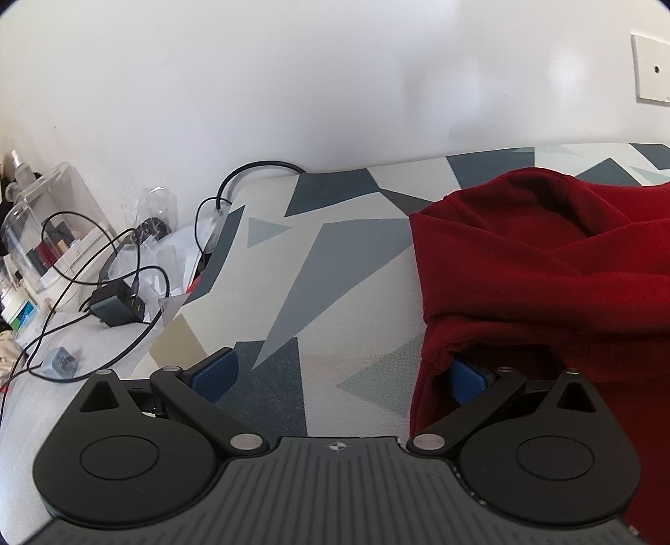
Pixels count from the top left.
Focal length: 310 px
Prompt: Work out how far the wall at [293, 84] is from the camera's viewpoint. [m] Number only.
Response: 0.314

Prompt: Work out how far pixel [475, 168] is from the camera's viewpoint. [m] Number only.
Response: 0.292

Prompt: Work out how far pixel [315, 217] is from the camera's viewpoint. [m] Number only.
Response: 0.320

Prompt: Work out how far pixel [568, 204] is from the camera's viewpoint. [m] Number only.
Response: 0.178

